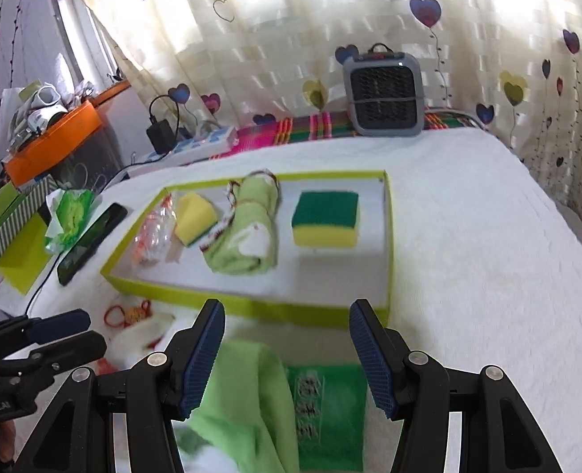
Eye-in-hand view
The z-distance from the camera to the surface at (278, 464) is 11cm.
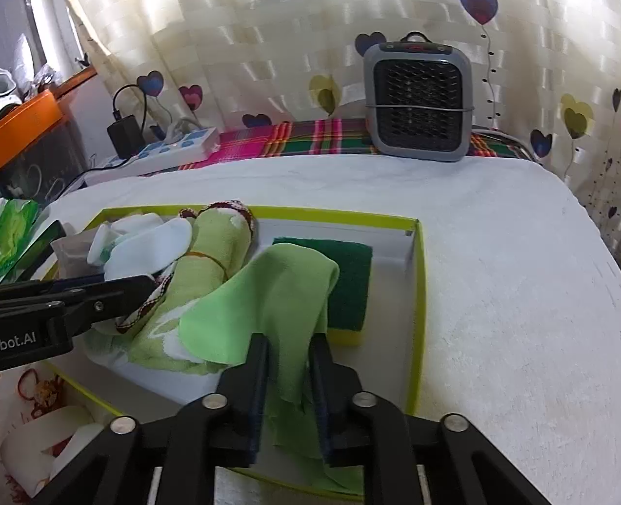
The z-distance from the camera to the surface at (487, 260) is 19cm.
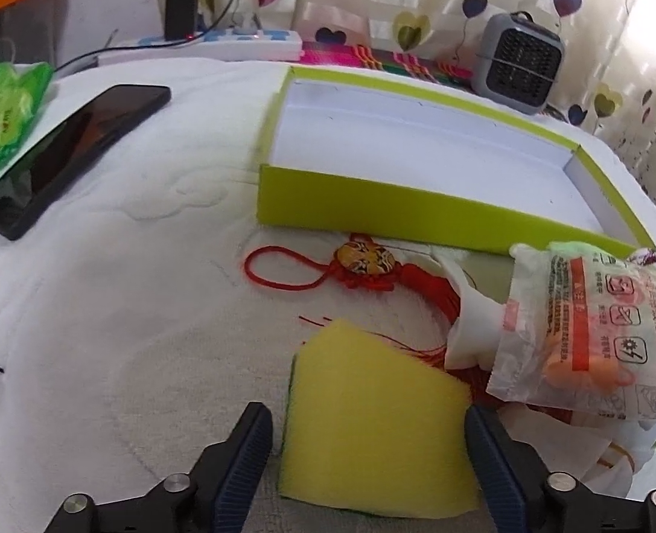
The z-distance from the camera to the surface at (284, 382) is 13cm.
